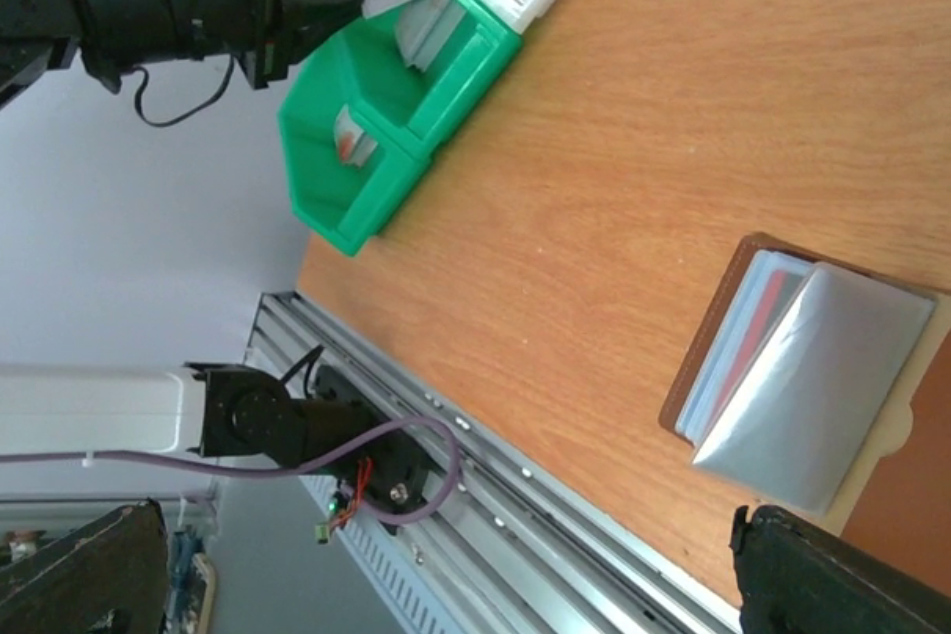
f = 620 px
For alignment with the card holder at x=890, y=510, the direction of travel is right.
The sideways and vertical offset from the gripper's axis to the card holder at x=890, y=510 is 15.9 centimeters right and 8.6 centimeters down.
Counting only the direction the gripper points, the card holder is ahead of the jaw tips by 9.8 centimeters.
